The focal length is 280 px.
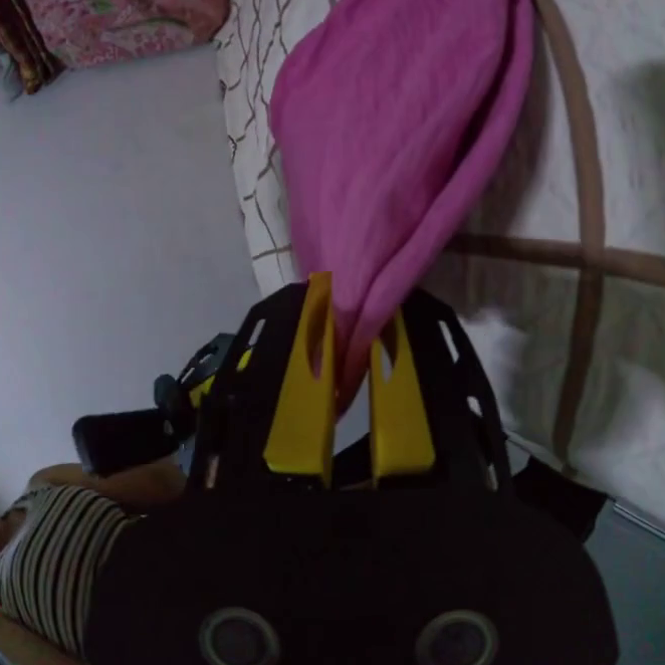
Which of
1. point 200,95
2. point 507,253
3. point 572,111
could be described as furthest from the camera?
point 200,95

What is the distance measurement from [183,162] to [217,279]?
51.0cm

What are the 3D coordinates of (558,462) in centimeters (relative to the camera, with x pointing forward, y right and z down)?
(19.2, 20.2, 12.4)

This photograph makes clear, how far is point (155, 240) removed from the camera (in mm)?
972

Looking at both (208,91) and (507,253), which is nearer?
(507,253)

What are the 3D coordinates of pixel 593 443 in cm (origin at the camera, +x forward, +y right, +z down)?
(13.5, 17.8, 8.1)

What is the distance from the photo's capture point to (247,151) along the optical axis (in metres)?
0.857

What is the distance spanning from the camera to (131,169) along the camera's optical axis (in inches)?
33.69

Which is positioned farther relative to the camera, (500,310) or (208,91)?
(208,91)

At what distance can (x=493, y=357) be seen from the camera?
0.205 metres

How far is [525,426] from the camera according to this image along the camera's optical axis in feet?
0.640

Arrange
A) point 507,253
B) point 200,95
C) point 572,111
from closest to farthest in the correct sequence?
point 572,111 < point 507,253 < point 200,95

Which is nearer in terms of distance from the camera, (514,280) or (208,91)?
(514,280)

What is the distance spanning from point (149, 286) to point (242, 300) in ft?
1.299

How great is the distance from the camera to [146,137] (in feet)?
2.760

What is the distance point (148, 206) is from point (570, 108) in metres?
1.260

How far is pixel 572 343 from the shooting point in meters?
0.139

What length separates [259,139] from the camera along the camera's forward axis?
0.714m

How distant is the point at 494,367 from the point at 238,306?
1116 millimetres

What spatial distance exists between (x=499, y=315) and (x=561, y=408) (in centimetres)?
8.4

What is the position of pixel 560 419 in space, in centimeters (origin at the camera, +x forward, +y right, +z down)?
(16.0, 16.4, 6.7)

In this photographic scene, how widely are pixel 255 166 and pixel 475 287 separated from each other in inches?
34.57

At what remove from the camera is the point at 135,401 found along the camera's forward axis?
3.522 feet
